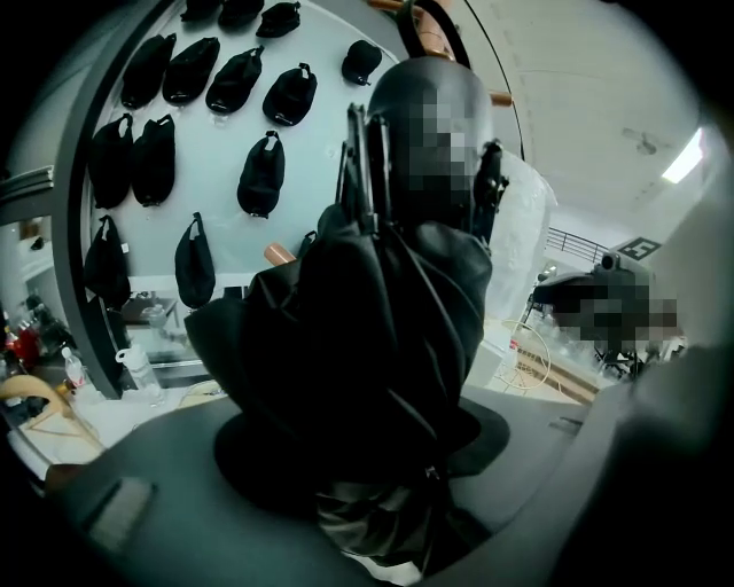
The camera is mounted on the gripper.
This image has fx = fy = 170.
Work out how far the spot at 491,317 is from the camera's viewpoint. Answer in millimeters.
Around 419 mm

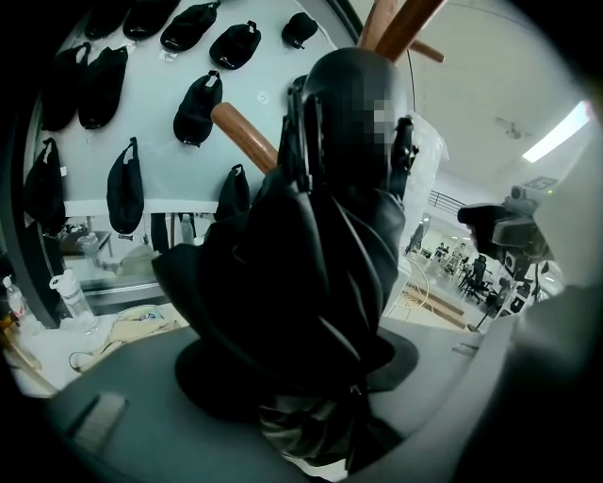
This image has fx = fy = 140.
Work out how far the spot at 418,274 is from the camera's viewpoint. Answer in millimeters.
Around 2195 mm

